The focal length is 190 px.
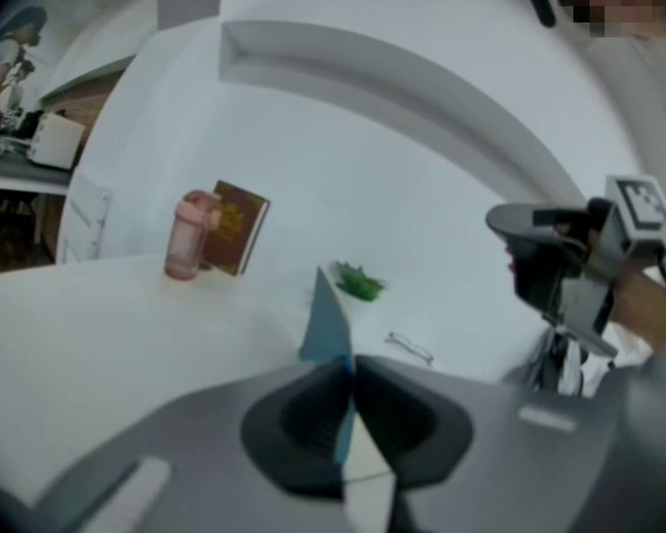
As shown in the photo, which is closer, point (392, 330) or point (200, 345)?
point (200, 345)

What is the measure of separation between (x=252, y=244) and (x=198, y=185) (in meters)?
0.274

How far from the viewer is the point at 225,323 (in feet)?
0.983

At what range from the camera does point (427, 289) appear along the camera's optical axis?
0.516 metres

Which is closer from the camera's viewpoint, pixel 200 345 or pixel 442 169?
pixel 200 345

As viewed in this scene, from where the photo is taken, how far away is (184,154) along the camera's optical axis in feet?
1.602

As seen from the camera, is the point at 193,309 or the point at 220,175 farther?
the point at 220,175

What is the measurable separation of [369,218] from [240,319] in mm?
393

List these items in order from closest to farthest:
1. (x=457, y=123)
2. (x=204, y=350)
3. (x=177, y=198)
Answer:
(x=204, y=350), (x=457, y=123), (x=177, y=198)

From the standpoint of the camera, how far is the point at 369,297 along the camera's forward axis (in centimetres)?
43.1

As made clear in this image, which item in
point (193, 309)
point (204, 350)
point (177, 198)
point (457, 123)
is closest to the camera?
point (204, 350)

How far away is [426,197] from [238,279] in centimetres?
56.8

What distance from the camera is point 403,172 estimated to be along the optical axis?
47.5cm

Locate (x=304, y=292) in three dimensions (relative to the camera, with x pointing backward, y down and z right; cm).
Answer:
(-52.8, 7.2, -8.0)

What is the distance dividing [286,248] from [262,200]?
14.1 cm

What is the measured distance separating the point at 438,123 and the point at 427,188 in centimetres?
23.1

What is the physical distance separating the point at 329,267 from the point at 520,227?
0.431 meters

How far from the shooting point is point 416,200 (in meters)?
0.484

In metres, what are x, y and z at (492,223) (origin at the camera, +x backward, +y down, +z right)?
(-0.160, -0.046, 0.170)

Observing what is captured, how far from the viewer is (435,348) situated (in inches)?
21.34

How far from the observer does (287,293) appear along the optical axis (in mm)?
530

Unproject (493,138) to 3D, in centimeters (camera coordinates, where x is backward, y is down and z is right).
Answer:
(-40.7, -41.3, 50.7)

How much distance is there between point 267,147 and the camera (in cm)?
48.2
